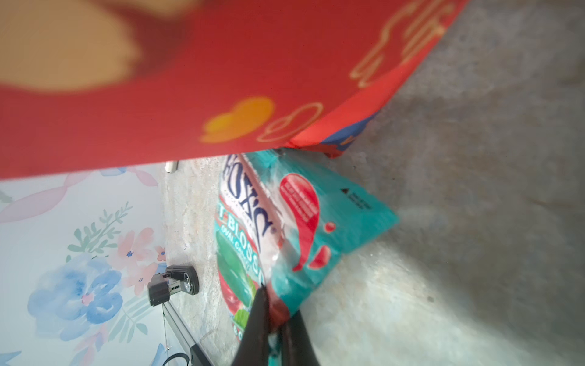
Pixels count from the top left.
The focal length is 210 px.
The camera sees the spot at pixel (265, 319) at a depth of 6.8 cm.
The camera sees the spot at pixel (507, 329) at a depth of 8.0 cm.
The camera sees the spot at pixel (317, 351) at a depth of 15.3 cm.
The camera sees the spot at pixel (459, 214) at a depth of 8.7 cm.
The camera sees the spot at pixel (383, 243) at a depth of 11.0 cm.
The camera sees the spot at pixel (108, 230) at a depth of 44.0 cm.
